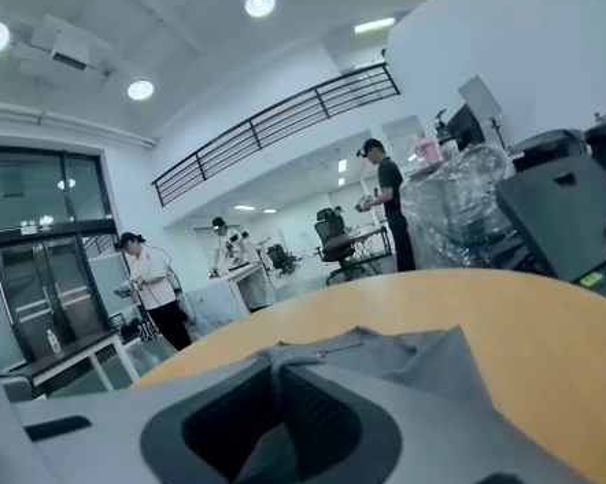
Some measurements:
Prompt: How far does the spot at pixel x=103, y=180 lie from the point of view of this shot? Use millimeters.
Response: approximately 3505 millimeters

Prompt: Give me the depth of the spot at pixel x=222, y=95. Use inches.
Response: approximately 165.9 inches

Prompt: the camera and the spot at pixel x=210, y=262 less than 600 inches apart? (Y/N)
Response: Y

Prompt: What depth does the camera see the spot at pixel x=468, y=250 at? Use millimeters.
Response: approximately 860 millimeters

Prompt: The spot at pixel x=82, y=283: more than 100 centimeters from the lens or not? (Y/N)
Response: Y

